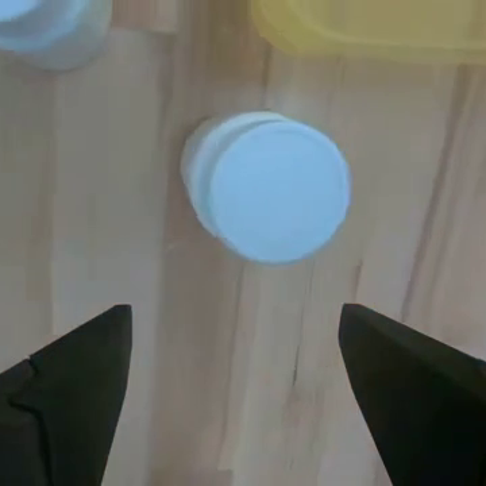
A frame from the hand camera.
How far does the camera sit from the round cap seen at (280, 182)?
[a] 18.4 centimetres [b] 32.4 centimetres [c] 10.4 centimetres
[c] 10.4 centimetres

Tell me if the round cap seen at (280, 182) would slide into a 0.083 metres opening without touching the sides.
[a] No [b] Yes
[b] Yes

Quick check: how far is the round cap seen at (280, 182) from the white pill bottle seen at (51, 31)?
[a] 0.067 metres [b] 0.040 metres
[a] 0.067 metres

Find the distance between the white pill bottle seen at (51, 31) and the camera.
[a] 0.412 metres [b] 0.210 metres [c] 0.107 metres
[c] 0.107 metres

